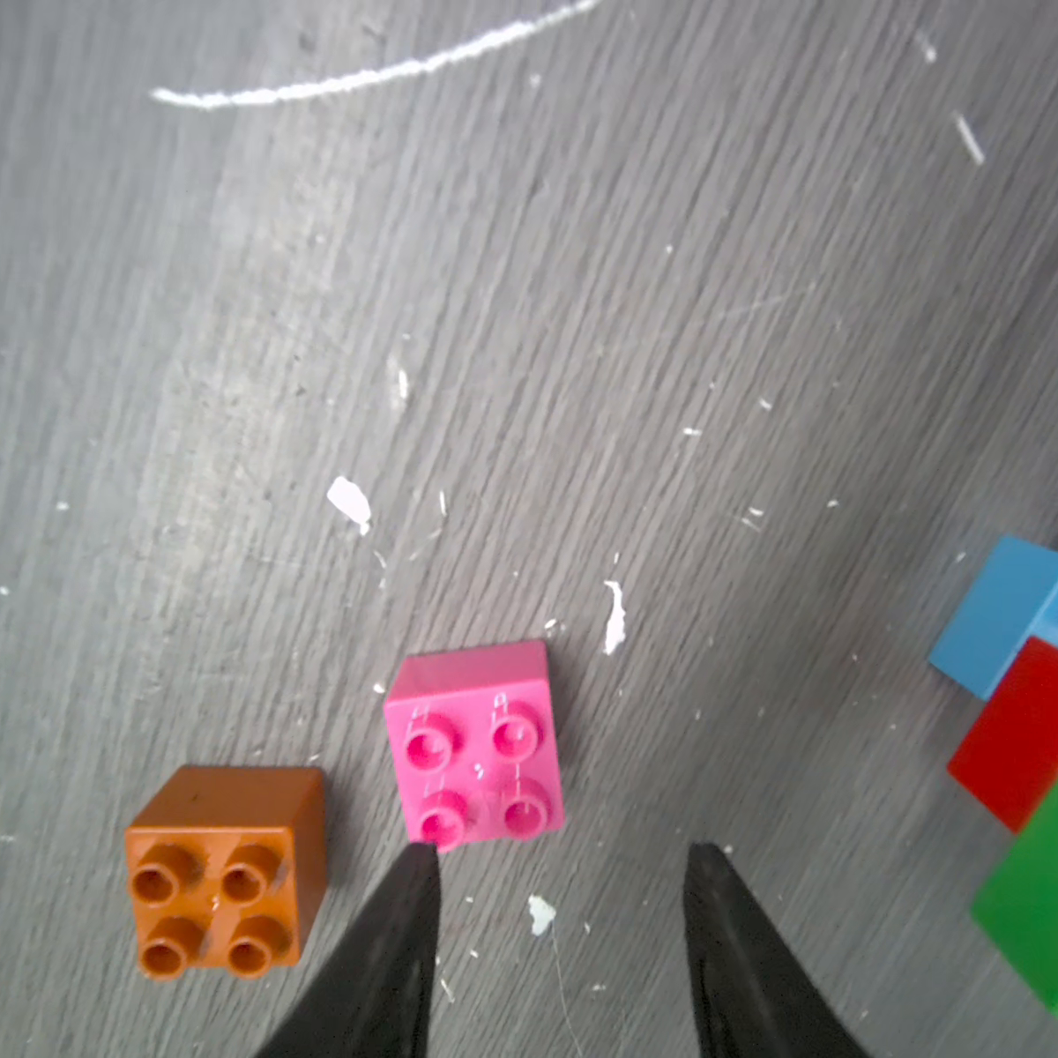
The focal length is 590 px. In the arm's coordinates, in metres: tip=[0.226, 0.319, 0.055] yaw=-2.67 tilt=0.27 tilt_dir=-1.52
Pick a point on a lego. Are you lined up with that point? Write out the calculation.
Lego: pixel (473, 741)
Where the gripper would land: (567, 729)
Gap right in the image ≈ -0.019 m
Gap up in the image ≈ 0.009 m (measured in the arm's xy plane; from this camera angle, the point appears below the landing spot)
Image right, in the arm's axes = (cos(yaw), sin(yaw)) = (cos(-2.67), sin(-2.67)) = (-0.891, -0.454)
Image up, in the arm's axes = (-sin(yaw), cos(yaw)) = (0.454, -0.891)
Move = gap right × image right + gap up × image up = -0.019 × (-0.891, -0.454) + 0.009 × (0.454, -0.891) = (0.021, 0.001) m
New position = tip + move = (0.226, 0.319) + (0.021, 0.001) = (0.247, 0.320) m
Length of the move = √(0.021² + 0.001²) = 0.021 m
Lined up (within 0.02 m)? 0.021 ≥ 0.02, so no
